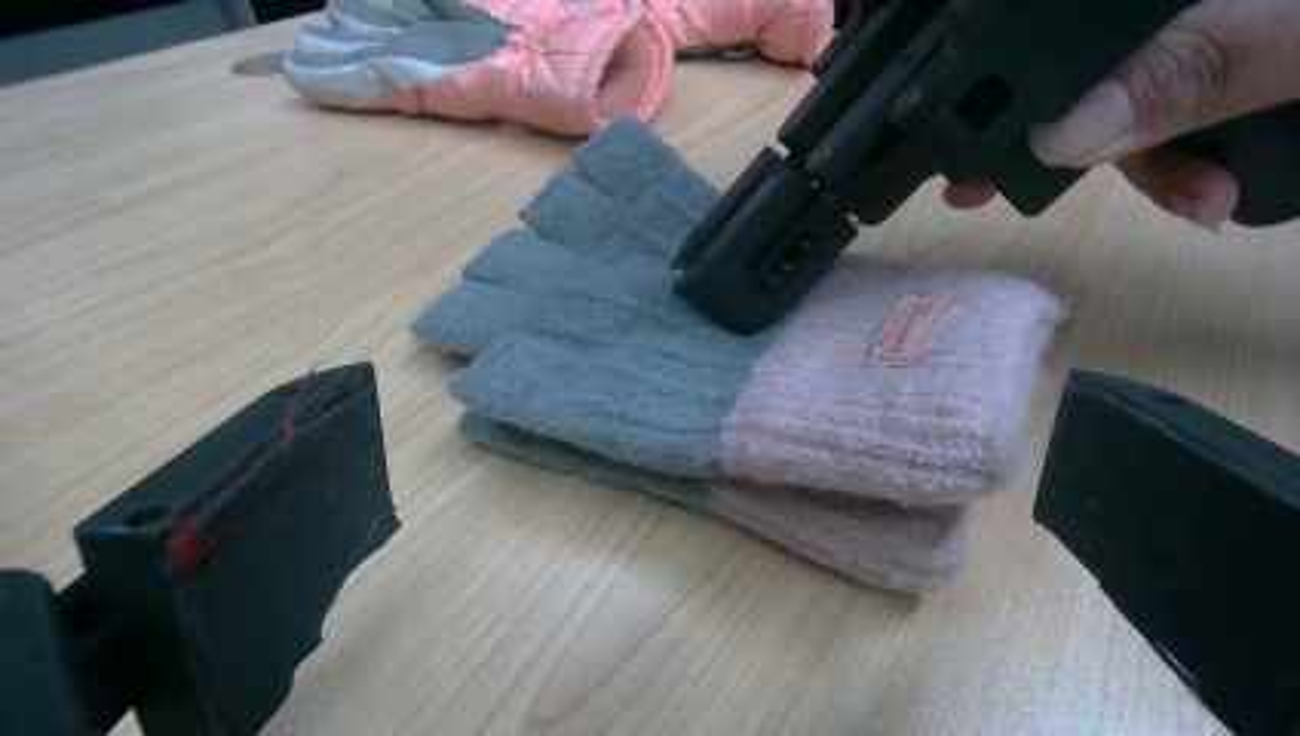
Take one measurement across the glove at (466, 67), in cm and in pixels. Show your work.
Physical size ≈ 19.1 cm
Opposite edges: (286, 67), (669, 67)
Size in the image = 669 - 286 = 383 px
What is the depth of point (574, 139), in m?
0.308
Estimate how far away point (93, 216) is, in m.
0.260
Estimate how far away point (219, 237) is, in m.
0.246
